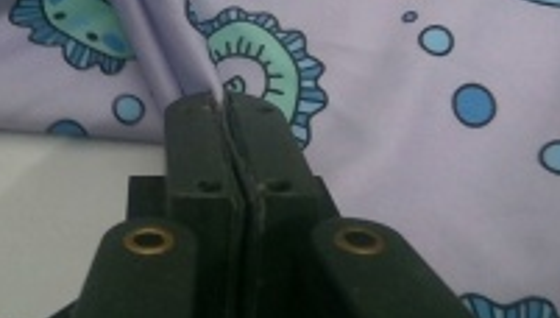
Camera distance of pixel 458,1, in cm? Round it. Its depth is about 13 centimetres.
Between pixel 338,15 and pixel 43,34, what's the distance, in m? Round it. Estimated: 0.06 metres.
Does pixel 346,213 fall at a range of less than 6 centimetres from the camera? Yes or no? No
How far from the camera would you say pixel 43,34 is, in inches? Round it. The depth is 4 inches.
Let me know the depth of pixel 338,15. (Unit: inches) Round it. Its depth is about 5 inches.
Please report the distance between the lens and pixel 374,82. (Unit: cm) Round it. Estimated at 11 centimetres.
